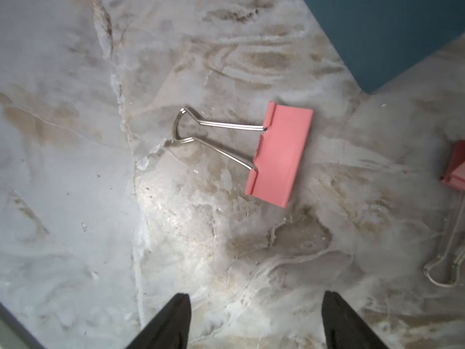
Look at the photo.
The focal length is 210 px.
Relative to the gripper, is the flat pink clip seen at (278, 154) on the left? Yes or no?
Answer:
No.
Check the wrist cam and decide if the hand goes up or down to aim at the flat pink clip.
Answer:
Up.
In the direction the gripper is pointing, how far off is the flat pink clip?
Answer:
0.046 m.
